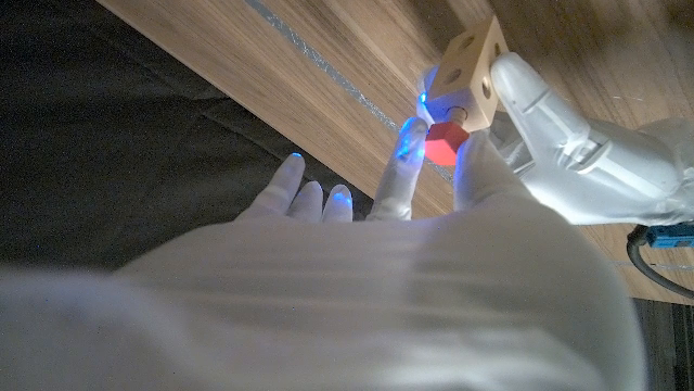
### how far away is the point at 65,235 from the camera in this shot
37.9 centimeters.

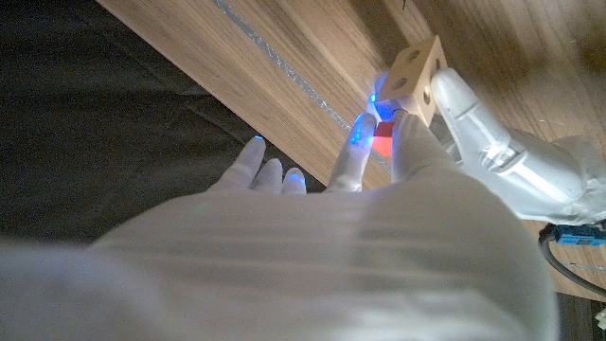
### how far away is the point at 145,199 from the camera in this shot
45.1 centimeters.

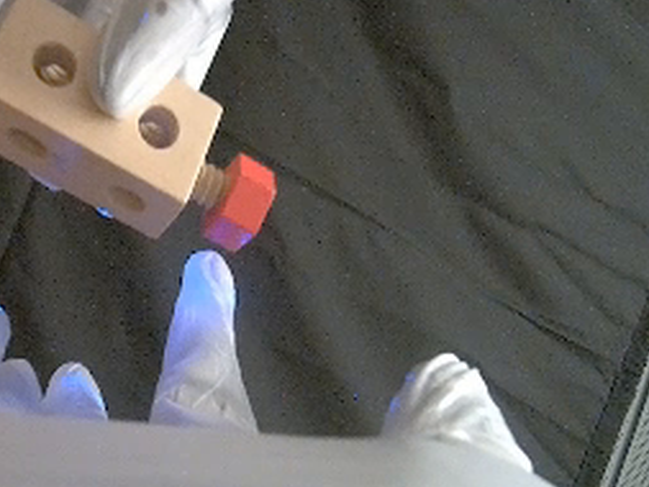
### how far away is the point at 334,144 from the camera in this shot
71.7 centimeters.

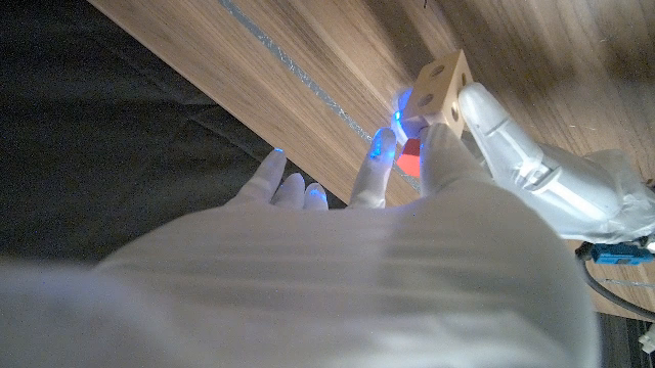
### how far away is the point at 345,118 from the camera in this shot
39.7 centimeters.

